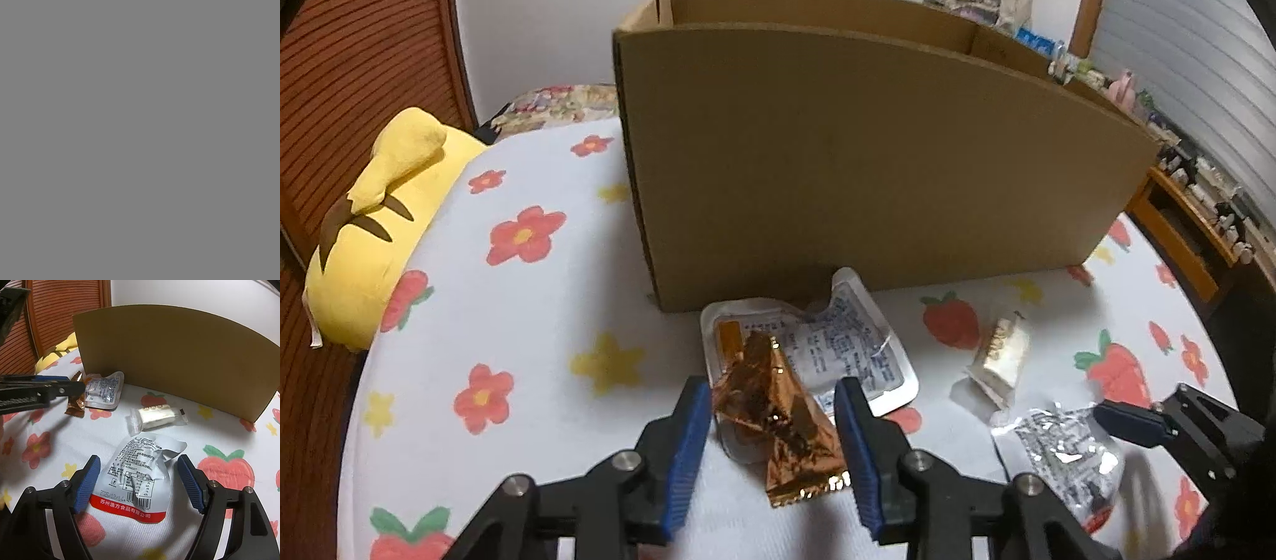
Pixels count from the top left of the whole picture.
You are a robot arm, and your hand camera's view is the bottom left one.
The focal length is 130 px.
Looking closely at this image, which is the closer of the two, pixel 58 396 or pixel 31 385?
pixel 31 385

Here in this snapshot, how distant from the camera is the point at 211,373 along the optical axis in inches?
5.35

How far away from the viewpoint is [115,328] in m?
0.138

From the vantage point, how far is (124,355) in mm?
167

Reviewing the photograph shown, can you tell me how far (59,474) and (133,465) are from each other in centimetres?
8.2

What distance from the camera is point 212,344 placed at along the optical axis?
10.9 cm

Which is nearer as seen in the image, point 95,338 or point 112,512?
point 112,512

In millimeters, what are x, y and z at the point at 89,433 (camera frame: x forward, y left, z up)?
(146, 59, -16)

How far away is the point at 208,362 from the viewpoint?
127 millimetres

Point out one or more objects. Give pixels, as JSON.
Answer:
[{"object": "clear-wrapped cream bar", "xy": [156, 415]}]

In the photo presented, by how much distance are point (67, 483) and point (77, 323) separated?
8.31 inches

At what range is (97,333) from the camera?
0.498 ft

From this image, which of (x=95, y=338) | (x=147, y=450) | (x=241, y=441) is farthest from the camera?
(x=95, y=338)

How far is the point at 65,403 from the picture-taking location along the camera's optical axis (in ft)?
0.605

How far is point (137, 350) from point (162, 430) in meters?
0.106

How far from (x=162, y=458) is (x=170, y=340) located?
124 millimetres

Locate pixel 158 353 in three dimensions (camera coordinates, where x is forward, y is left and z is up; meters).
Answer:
(0.147, -0.023, 0.081)

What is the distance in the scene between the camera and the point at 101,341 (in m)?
0.161
